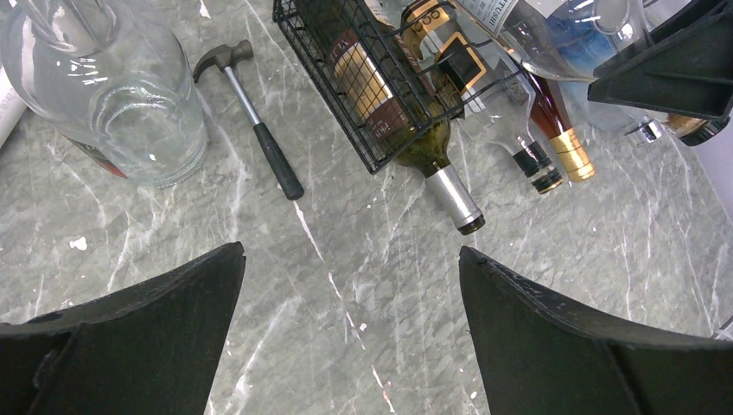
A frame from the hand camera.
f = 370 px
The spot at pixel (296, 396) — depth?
Around 0.339 meters.
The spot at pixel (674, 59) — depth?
Around 0.245 meters.
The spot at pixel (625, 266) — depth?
Around 0.488 meters.
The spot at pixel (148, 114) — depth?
Around 0.235 meters.
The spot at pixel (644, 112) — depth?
Around 0.447 meters.
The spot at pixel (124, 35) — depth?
Around 0.202 meters.
